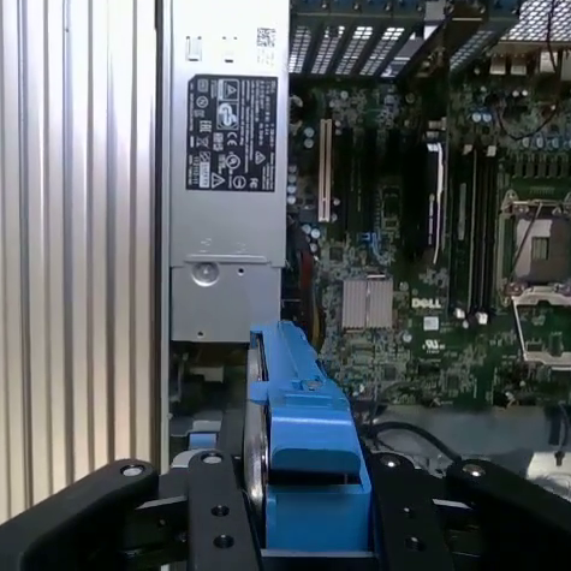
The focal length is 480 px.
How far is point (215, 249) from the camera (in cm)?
26.8
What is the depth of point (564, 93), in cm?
40.4
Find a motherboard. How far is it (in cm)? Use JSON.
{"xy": [470, 237], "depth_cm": 41.1}
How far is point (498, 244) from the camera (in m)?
0.413
